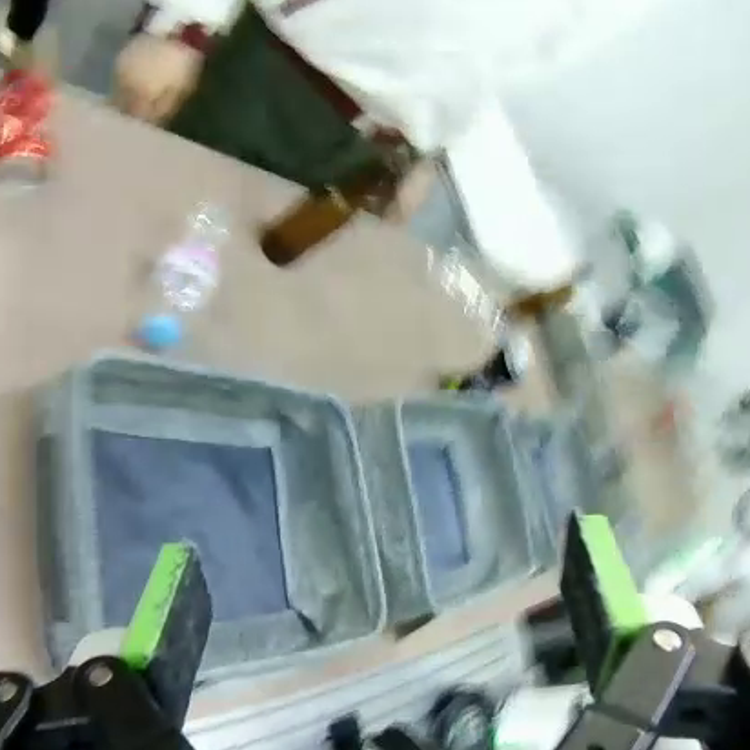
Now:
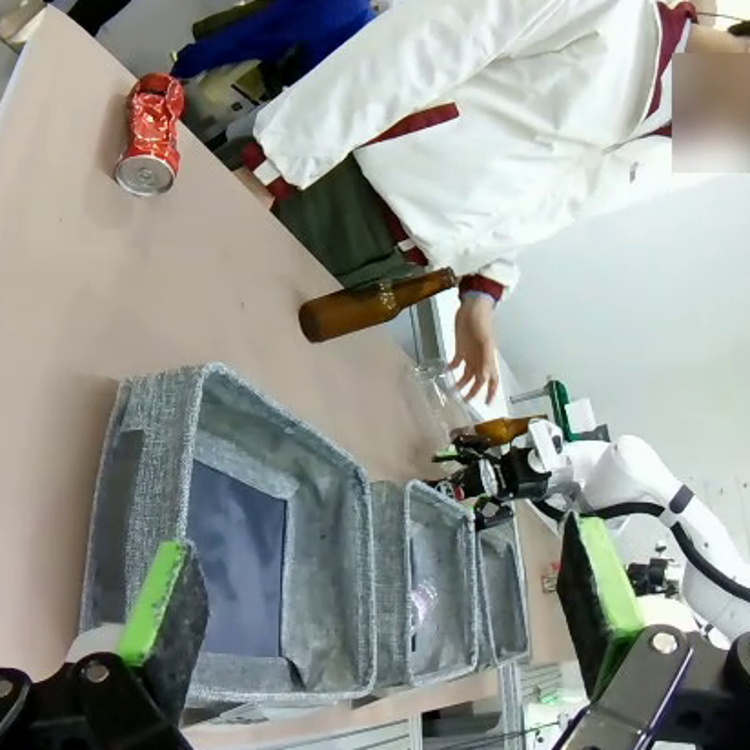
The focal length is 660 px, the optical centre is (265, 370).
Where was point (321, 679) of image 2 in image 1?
[334, 626]
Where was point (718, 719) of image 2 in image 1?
on the gripper
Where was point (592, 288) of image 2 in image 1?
[637, 118]
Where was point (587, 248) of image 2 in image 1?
[620, 78]
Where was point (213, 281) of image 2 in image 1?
[145, 245]
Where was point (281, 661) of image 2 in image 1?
[289, 614]
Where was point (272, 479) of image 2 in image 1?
[246, 430]
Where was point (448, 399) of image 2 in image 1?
[485, 277]
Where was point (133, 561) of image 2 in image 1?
[64, 564]
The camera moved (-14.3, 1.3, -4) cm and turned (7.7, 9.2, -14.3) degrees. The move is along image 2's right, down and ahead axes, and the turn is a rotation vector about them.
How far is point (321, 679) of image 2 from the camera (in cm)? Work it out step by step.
In image 1: (334, 626)
Lens distortion: too large to triangulate
Depth: about 56.6 cm
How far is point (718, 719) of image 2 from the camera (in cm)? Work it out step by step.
In image 1: it moves with the camera, so can't triangulate
Depth: about 7.9 cm
